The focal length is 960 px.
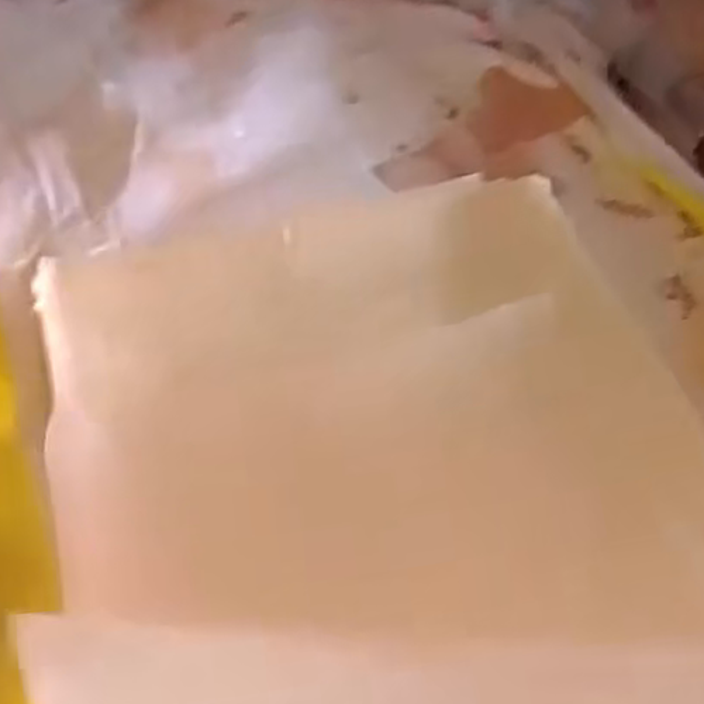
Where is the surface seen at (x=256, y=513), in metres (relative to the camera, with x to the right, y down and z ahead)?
(-0.050, 0.087, 0.507)

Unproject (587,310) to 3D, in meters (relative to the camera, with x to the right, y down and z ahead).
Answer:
(0.147, -0.025, 0.592)

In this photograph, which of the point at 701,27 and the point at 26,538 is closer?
the point at 26,538

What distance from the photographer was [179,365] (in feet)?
1.941

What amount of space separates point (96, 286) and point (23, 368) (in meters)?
0.076

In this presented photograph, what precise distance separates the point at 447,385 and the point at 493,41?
1.293ft

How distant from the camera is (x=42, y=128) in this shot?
720 millimetres

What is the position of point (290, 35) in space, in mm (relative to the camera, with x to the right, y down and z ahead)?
(-48, -254, 802)

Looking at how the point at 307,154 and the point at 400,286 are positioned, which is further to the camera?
the point at 307,154

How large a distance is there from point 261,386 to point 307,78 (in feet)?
1.021

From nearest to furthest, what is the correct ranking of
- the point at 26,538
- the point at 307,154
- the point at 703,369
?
the point at 26,538
the point at 703,369
the point at 307,154

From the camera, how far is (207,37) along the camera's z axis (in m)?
0.800

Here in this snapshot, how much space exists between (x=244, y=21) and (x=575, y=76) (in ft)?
0.897

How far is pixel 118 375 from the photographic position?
58.1 centimetres

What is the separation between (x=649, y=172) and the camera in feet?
2.397

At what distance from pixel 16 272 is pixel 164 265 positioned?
0.092m

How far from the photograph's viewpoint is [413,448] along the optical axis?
1.798 feet

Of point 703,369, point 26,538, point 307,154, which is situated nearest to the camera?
point 26,538

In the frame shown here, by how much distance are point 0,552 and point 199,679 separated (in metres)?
0.248

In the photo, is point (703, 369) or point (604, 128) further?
point (604, 128)

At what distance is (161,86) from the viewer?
741 millimetres

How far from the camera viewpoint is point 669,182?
2.355 feet

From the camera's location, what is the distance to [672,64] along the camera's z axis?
2.616ft
